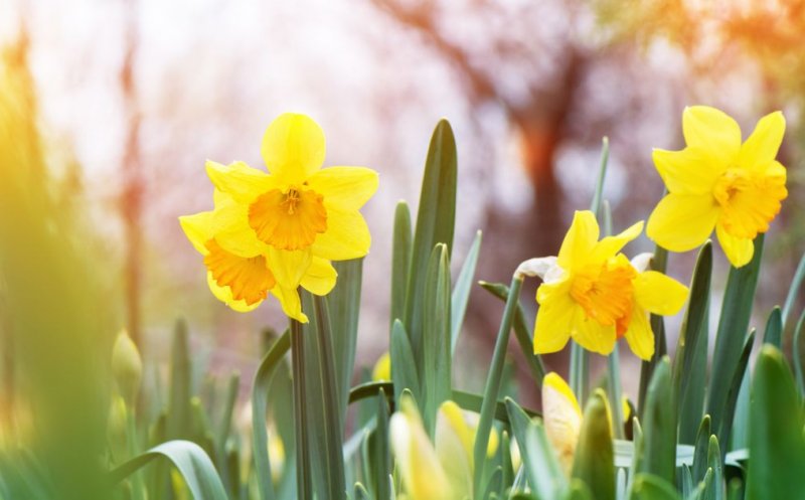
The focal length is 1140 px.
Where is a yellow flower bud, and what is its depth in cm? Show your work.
Location: (127, 366)
Opposite edges: (122, 330), (131, 403)
Size in pixels = √((131 − 122)² + (403 − 330)²) = 74 px
True size ≈ 4.7 cm
Depth = focal length × true size ÷ size in pixels = 1140 × 4.7 ÷ 74 = 72.4 cm
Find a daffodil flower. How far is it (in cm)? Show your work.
Location: (294, 202)
Opposite edges: (209, 176), (366, 226)
Size in pixels = √((366 − 209)² + (226 − 176)²) = 165 px
True size ≈ 7.4 cm
Depth = focal length × true size ÷ size in pixels = 1140 × 7.4 ÷ 165 = 51.1 cm
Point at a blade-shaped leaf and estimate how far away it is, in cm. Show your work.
Location: (432, 226)
Opposite edges: (418, 365), (448, 124)
Size in pixels = √((448 − 418)² + (365 − 124)²) = 243 px
True size ≈ 12.9 cm
Depth = focal length × true size ÷ size in pixels = 1140 × 12.9 ÷ 243 = 60.5 cm
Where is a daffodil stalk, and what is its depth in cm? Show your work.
Location: (495, 381)
Opposite edges: (473, 490), (517, 269)
Size in pixels = √((517 − 473)² + (490 − 269)²) = 225 px
True size ≈ 10.4 cm
Depth = focal length × true size ÷ size in pixels = 1140 × 10.4 ÷ 225 = 52.7 cm
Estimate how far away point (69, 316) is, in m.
0.28
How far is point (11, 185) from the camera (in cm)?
28.7
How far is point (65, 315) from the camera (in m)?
0.28
